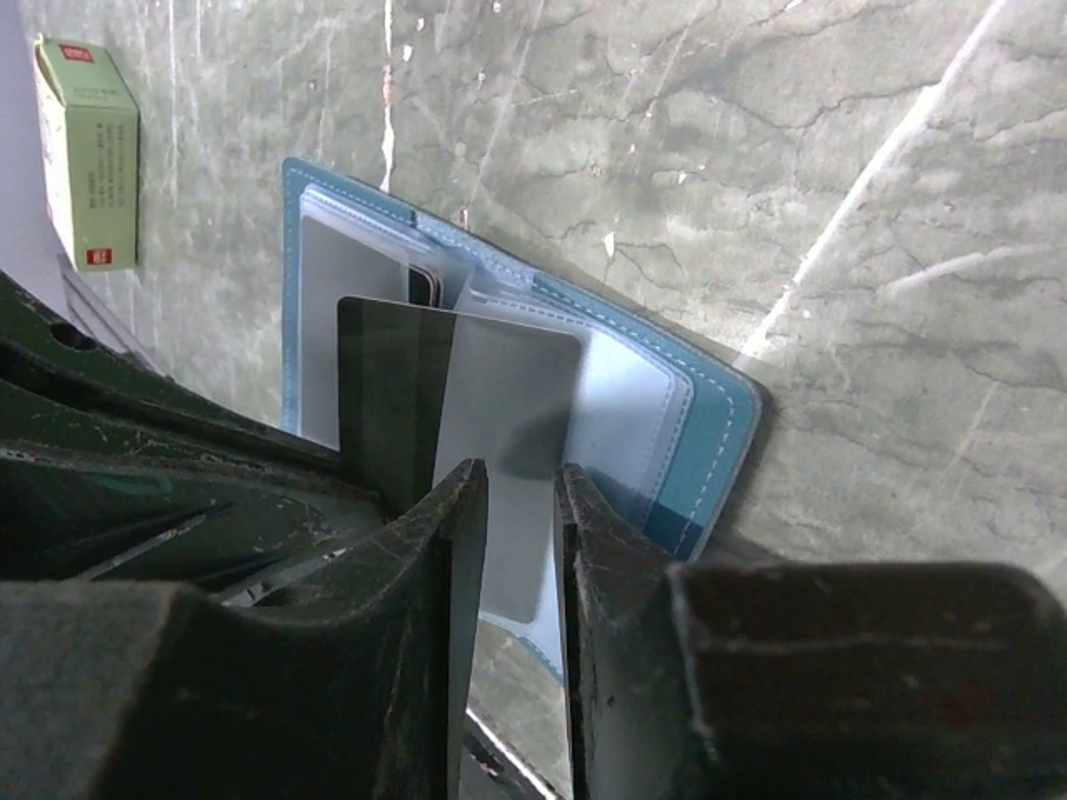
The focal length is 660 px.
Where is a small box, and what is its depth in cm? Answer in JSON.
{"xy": [87, 109], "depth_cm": 31.9}
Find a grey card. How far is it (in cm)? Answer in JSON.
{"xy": [442, 387], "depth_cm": 16.0}
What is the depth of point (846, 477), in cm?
10.9
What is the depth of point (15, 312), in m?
0.139
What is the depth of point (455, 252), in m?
0.157
